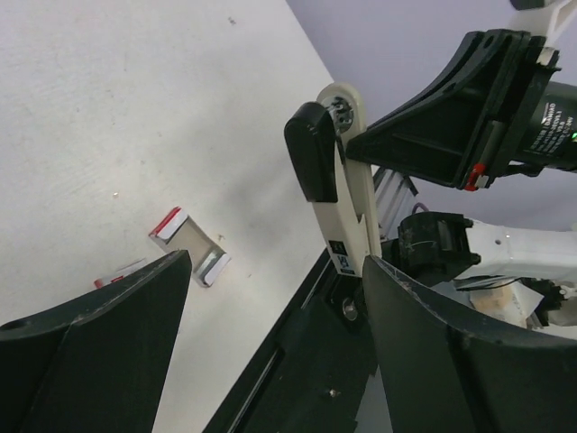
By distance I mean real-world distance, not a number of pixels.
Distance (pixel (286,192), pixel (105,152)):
0.22 m.
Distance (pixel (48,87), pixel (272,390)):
0.33 m.
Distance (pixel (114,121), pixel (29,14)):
0.10 m.
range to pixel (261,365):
0.35 m.
